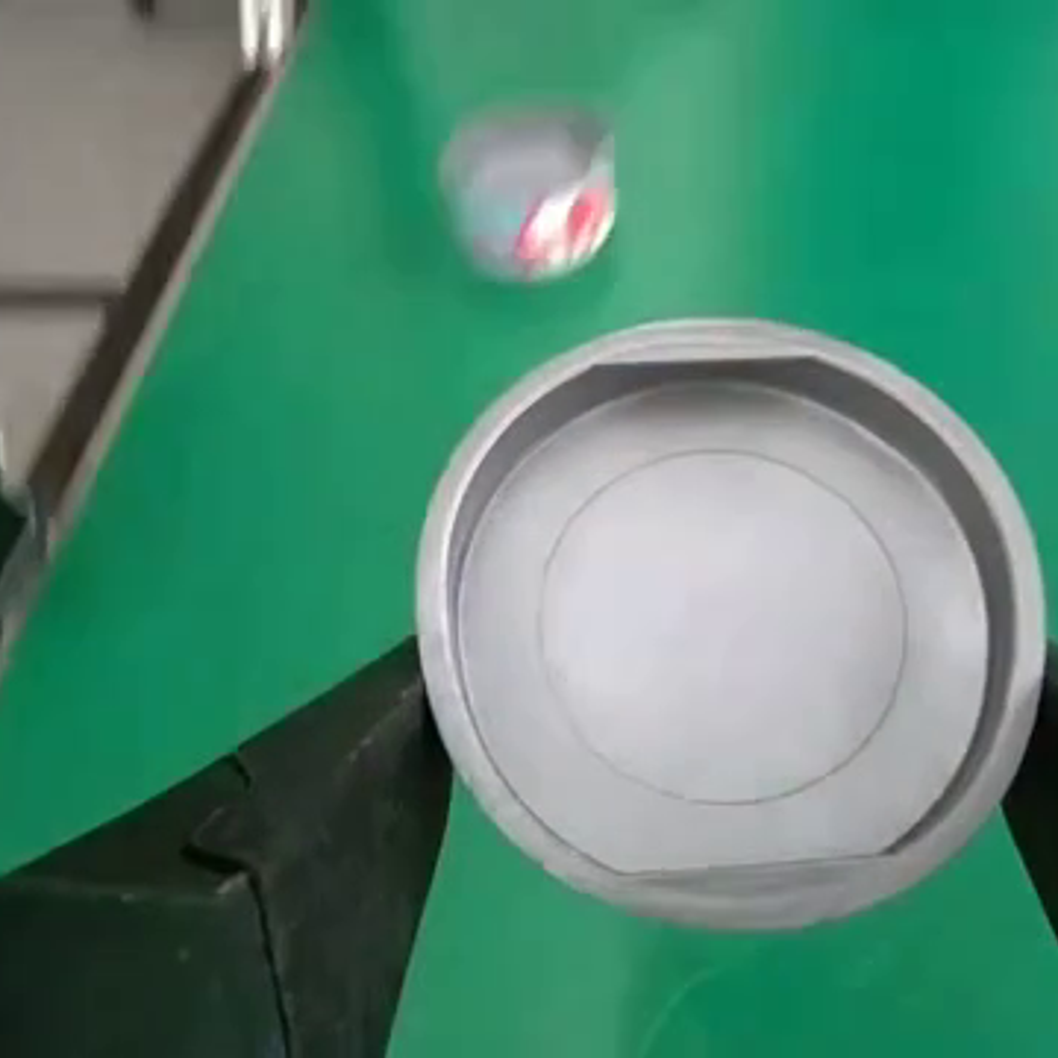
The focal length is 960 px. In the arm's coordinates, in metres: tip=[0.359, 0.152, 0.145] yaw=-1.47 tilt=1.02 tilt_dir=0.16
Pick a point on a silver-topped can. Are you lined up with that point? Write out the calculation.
Silver-topped can: pixel (727, 612)
Where the gripper would land if lowered straight down: (750, 695)
Gap right in the picture ~ -0.002 m
Gap up in the picture ~ 0.002 m
Picture right, in the arm's axes = (cos(yaw), sin(yaw)) = (cos(-1.47), sin(-1.47)) = (0.101, -0.995)
Picture up, in the arm's axes = (-sin(yaw), cos(yaw)) = (0.995, 0.101)
Move = gap right * picture right + gap up * picture up = -0.002 * (0.101, -0.995) + 0.002 * (0.995, 0.101) = (0.002, 0.002) m
Goal = tip + move = (0.359, 0.152) + (0.002, 0.002) = (0.361, 0.154) m
Length of the move = sqrt(0.002**2 + 0.002**2) = 0.003 m
Lined up (within 0.02 m)? 0.003 < 0.02, so yes
